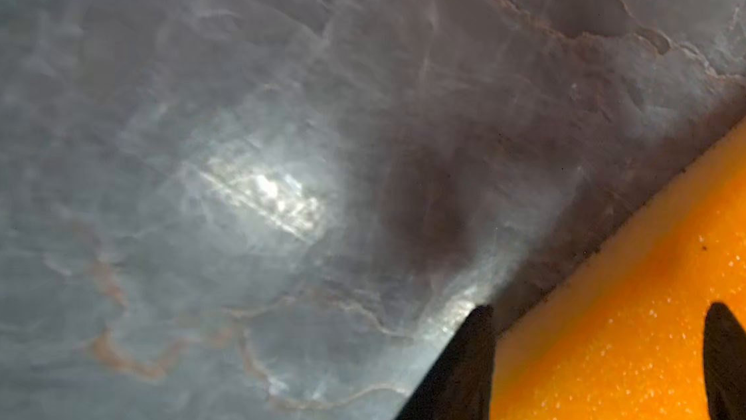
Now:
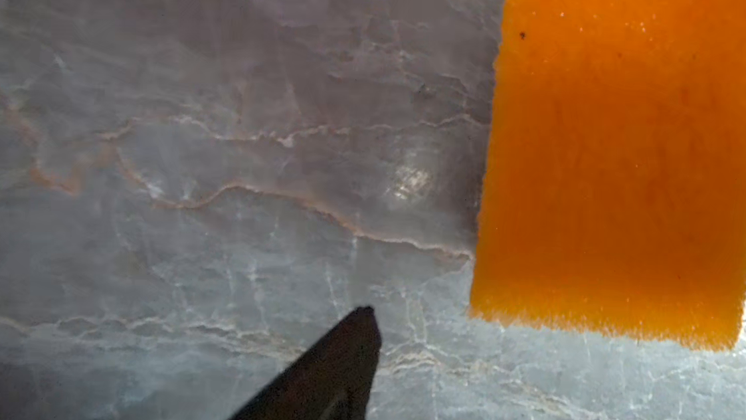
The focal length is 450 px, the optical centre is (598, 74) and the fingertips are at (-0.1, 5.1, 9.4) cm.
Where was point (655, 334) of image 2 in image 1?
out of view
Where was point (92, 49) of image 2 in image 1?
[262, 206]
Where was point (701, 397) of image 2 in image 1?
out of view
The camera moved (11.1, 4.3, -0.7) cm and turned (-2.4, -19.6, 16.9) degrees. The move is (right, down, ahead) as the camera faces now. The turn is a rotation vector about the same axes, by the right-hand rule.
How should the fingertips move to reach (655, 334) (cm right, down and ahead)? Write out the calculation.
In image 1: out of view, so can't triangulate
Estimated depth ≈ 11.0 cm
Right of the camera ≈ 1.4 cm
Down from the camera ≈ 5.9 cm
From the fingertips = (right, down, depth) − fingertips = (1.4, 5.9, 11.0) − (-0.1, 5.1, 9.4) = (1.5, 0.8, 1.6) cm
Between the fingers? maybe
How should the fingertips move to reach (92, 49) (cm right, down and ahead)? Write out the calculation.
In image 1: (262, 206)
Lens distortion: small
With the camera's turn undone = (262, 206) rotated by (2.4, 19.6, -16.9) degrees = (499, 224)
Parallax in x = 499 − 92 = 407 px
Pixels from centre = 499 − 598 = -99 px
Depth = (focal length × move right − pixels from centre × move ahead) / parallax = (450 × 11.1 − (-99) × (-0.7)) / 407 = (4995 − 69.3) / 407 = 4925.7 / 407 = 12.1 cm
Right of the camera = (x − centre x) × depth / focal length = (92 − 598) × 12.1 / 450 = -13.6 cm
Down from the camera = (y − centre y) × depth / focal length = (49 − 74) × 12.1 / 450 = -0.7 cm
From the fingertips = (right, down, depth) − fingertips = (-13.6, -0.7, 12.1) − (-0.1, 5.1, 9.4) = (-13.5, -5.8, 2.7) cm
Between the fingers? no
